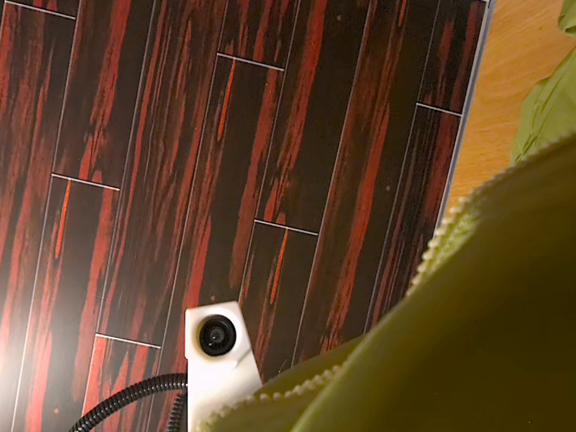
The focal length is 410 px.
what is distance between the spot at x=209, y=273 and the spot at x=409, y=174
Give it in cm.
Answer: ~36.8 cm.
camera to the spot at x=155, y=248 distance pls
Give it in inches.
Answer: ~25.3 in.
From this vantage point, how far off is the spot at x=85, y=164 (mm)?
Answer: ~614 mm.
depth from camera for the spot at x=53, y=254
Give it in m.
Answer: ~0.596 m.
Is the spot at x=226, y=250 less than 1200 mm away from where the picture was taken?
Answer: Yes.
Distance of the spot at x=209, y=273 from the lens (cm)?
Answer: ~67.0 cm.
